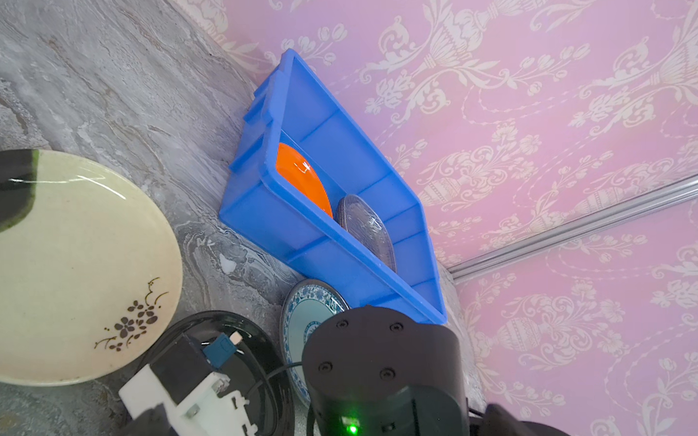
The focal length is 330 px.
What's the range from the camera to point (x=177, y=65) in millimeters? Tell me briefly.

Around 394 millimetres.

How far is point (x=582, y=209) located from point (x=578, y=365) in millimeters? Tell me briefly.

It comes to 349 millimetres.

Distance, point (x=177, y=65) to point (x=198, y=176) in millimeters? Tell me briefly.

Close to 146 millimetres.

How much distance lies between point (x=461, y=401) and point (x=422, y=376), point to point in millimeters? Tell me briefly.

About 16 millimetres apart.

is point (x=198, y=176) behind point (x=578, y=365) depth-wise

nope

